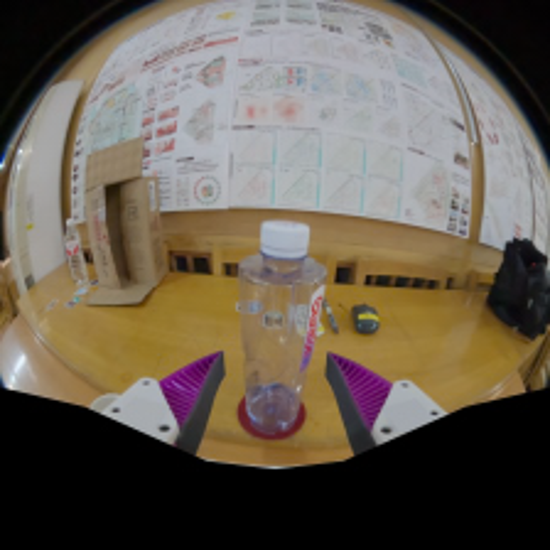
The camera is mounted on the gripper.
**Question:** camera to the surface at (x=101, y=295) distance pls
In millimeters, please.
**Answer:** 447

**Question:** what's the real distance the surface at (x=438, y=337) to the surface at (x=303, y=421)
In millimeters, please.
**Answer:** 363

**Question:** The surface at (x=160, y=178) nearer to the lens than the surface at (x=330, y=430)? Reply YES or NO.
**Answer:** NO

